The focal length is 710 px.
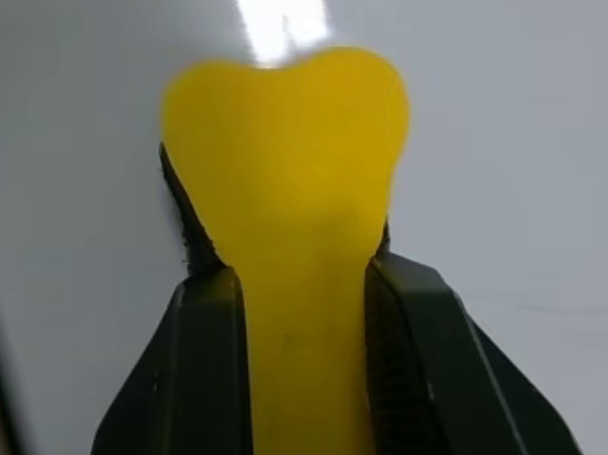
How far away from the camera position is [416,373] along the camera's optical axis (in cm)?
7.4

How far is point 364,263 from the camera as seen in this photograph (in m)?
0.100

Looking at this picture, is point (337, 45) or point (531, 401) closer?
point (531, 401)

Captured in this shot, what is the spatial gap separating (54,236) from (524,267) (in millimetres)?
80

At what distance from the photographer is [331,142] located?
4.01 inches

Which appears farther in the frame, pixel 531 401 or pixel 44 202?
pixel 44 202

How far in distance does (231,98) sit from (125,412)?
4.9 centimetres

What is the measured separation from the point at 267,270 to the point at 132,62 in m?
0.044

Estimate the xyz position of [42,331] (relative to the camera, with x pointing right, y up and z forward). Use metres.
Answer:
(-0.041, -0.016, 0.108)

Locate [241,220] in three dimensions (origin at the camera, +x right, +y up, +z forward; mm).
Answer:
(-9, 1, 98)

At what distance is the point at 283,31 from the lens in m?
0.119

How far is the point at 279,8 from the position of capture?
0.119m

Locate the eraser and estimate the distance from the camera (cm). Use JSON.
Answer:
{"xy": [285, 310], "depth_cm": 9.6}

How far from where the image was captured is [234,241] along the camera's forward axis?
97 millimetres

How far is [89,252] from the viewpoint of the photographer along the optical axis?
0.111m

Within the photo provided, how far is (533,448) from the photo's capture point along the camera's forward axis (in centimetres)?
6.7

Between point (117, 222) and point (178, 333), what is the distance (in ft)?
0.141

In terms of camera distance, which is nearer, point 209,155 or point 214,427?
point 214,427
